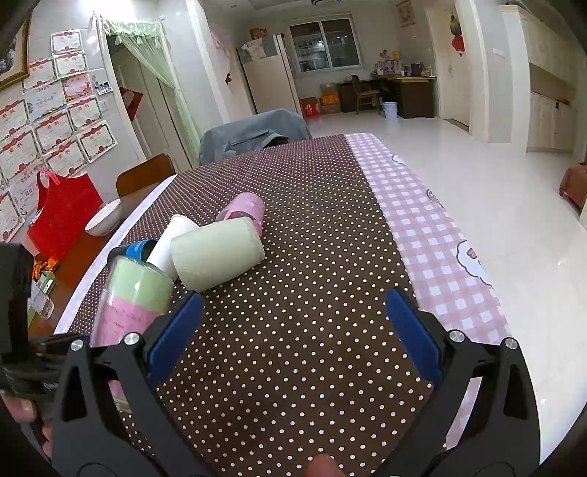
Q: From this vantage point, how far off is the pink cup located at (243, 209)?
A: 12.1 in.
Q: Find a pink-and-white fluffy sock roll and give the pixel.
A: Not in this picture.
Q: Who's farther from the camera here, point (110, 142) or point (210, 406)?
A: Point (110, 142).
Q: How far off is the pale green cup located at (217, 251) from whoever took this picture?
A: 9.6 in.
Q: i need the depth for point (196, 140)
A: 83.9 in.
